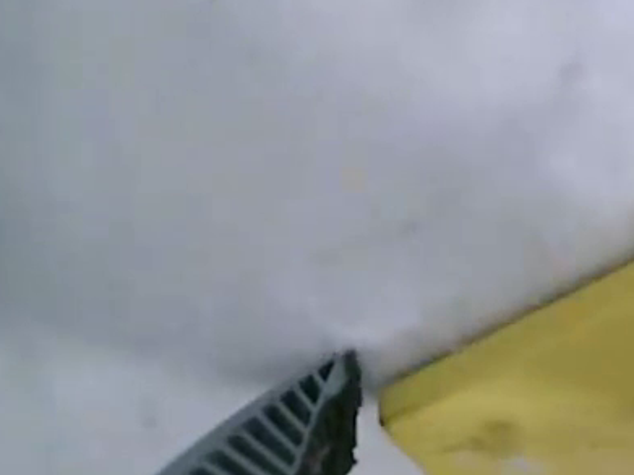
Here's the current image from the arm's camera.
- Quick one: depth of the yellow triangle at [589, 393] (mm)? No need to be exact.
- 108 millimetres
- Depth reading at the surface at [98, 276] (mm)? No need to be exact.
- 110 millimetres
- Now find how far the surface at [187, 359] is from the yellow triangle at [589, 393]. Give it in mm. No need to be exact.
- 62 millimetres
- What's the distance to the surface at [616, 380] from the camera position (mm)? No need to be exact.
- 107 millimetres
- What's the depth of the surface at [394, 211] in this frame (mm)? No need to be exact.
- 102 millimetres
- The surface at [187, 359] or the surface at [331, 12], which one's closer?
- The surface at [331, 12]
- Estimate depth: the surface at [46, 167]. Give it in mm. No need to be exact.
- 101 millimetres
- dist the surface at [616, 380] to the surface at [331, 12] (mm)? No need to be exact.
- 68 millimetres
